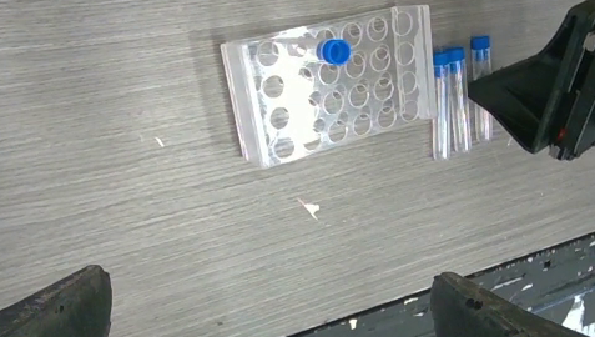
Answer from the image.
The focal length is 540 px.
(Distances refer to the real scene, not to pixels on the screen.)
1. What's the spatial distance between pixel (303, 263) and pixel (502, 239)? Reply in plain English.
Best guess: 0.20 meters.
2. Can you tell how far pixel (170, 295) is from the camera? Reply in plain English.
Around 0.36 meters.
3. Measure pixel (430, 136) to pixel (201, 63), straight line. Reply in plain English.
My estimate is 0.19 meters.
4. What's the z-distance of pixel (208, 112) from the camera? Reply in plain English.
I'd estimate 0.35 meters.
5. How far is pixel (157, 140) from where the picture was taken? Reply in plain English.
It's about 0.33 meters away.
